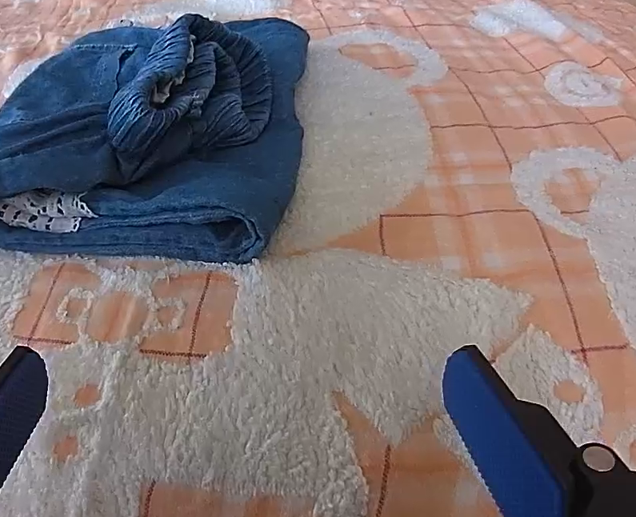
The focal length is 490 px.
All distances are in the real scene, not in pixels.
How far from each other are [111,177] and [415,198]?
0.147m

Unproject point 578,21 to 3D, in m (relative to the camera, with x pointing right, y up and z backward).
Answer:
(0.270, 0.224, -0.400)

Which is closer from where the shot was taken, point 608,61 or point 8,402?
point 8,402

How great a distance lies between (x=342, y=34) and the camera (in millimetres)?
380

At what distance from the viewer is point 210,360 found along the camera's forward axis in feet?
0.594

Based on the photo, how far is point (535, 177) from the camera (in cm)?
24.5

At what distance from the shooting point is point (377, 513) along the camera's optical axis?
0.470 feet

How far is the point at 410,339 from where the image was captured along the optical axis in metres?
0.184

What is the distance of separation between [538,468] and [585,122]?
0.277 meters

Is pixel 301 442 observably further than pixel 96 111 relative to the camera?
No

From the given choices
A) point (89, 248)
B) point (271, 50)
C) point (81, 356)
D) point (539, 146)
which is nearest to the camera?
point (81, 356)

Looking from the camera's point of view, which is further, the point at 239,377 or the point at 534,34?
the point at 534,34

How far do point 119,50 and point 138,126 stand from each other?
0.378ft

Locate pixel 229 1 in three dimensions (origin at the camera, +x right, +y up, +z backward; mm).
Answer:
(-86, 267, -456)

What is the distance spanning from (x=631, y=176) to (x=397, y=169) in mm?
142

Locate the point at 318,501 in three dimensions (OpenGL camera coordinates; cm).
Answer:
(0.2, -7.9, -14.7)

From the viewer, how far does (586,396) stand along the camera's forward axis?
0.159 metres

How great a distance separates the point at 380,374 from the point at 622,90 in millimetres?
296

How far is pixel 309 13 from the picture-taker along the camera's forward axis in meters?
0.415

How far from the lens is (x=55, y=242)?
0.711ft

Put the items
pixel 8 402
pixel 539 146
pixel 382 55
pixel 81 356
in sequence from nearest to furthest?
pixel 8 402, pixel 81 356, pixel 539 146, pixel 382 55

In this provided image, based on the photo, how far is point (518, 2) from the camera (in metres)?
0.414
